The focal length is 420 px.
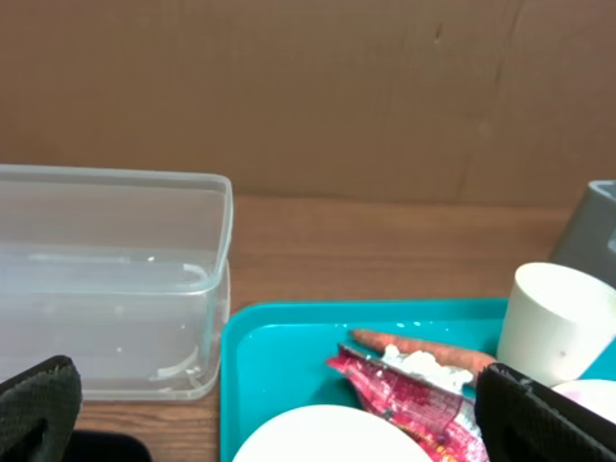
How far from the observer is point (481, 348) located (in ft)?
1.27

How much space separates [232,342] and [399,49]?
0.43 m

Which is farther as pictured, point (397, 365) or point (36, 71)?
point (36, 71)

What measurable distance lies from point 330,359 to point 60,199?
1.010 feet

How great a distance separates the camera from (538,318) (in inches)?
12.51

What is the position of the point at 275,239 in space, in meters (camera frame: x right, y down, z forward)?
(-0.042, 0.011, 0.525)

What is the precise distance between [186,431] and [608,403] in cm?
31.3

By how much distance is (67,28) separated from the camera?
498 mm

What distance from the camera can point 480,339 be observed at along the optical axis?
39.9 centimetres

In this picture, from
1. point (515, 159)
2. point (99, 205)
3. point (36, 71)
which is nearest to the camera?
point (99, 205)

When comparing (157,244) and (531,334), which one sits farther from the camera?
(157,244)

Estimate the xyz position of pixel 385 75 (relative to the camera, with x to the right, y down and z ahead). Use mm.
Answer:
(103, -210, 570)

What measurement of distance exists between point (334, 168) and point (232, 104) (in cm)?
17.5

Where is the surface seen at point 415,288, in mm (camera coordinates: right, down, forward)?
(116, 63, 466)

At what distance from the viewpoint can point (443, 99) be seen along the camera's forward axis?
1.955 feet

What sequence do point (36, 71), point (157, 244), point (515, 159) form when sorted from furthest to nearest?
point (515, 159), point (36, 71), point (157, 244)

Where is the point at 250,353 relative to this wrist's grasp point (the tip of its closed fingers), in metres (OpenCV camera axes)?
(-0.041, 0.069, 0.255)

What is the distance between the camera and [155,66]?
0.53 metres

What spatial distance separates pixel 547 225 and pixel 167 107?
1.900 ft

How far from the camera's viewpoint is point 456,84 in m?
0.59

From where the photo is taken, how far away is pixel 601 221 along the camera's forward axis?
1.605 ft

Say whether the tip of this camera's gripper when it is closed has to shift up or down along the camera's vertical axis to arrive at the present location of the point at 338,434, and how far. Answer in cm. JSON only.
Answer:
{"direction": "down", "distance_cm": 9.0}

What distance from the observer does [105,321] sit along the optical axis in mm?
267

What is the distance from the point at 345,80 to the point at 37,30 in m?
0.40

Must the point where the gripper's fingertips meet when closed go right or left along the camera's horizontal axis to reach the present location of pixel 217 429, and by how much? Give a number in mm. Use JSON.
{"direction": "left", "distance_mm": 56}

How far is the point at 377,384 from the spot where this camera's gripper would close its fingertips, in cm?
22.2
